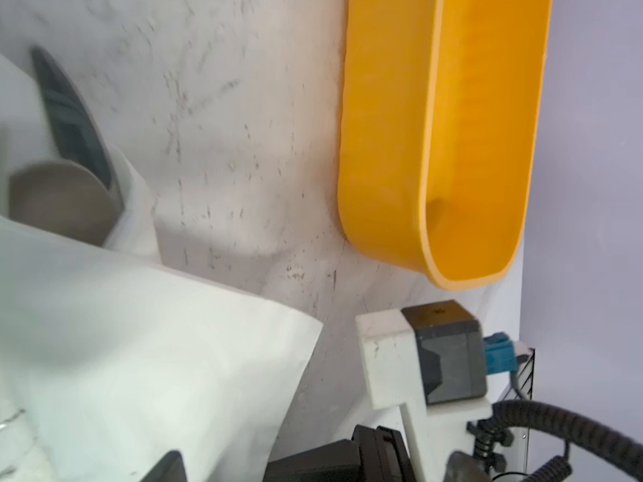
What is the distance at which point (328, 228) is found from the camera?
226 mm

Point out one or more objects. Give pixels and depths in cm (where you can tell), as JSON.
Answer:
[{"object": "folded napkin", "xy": [156, 349], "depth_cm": 15.1}, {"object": "utensils", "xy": [54, 201]}]

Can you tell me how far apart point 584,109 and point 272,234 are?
0.509 meters

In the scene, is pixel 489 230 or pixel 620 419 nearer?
pixel 489 230

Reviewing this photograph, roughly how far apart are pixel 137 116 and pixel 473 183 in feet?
0.841

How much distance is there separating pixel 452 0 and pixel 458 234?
0.173 meters

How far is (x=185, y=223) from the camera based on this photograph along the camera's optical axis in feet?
0.524

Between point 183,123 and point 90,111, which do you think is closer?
point 90,111

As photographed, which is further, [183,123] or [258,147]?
[258,147]

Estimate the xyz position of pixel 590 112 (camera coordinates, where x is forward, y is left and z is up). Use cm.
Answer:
(49.7, -35.3, 15.6)

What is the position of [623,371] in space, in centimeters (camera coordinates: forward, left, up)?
(53.3, -44.1, -18.0)

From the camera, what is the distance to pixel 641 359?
514 mm

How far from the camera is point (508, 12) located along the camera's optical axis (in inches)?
11.45

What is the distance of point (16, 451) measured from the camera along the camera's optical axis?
0.400ft

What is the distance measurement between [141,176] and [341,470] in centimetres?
15.0

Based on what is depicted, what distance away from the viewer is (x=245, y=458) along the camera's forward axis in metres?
0.169

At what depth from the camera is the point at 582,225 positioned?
0.529m

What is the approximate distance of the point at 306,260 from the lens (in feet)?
0.704
